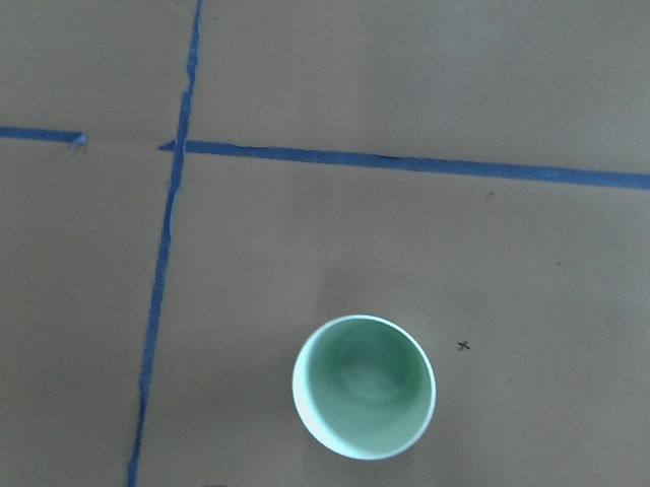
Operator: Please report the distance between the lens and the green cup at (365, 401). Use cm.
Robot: around 32.6 centimeters
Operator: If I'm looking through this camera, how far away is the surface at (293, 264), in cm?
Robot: around 35.3 centimeters
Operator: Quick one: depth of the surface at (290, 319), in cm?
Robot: around 35.0 centimeters
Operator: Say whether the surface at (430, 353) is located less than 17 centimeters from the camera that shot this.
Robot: nope
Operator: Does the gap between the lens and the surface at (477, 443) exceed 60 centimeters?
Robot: nope
